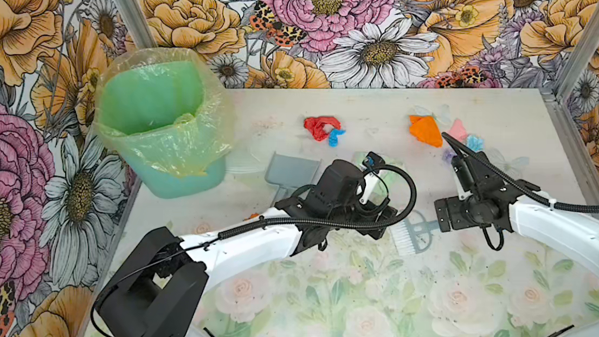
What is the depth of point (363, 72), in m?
1.218
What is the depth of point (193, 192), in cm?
99.8
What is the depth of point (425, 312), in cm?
84.2
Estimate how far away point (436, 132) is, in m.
1.141
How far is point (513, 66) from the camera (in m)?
1.221
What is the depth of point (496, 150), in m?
1.102
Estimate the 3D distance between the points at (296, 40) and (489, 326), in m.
0.826
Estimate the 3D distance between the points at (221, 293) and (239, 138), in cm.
41.1
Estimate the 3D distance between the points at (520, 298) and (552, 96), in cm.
66.9
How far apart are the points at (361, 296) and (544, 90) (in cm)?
86.1
